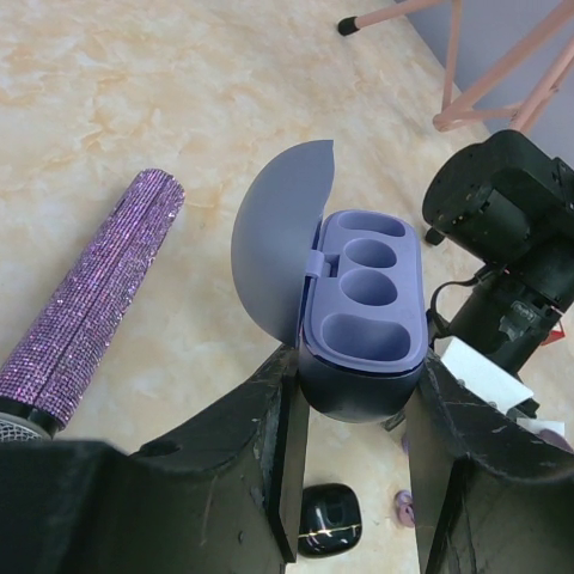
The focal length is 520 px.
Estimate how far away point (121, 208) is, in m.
0.334
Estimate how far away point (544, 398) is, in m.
0.582
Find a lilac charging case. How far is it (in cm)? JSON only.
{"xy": [327, 274], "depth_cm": 12.3}
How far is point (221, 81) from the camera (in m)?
0.488
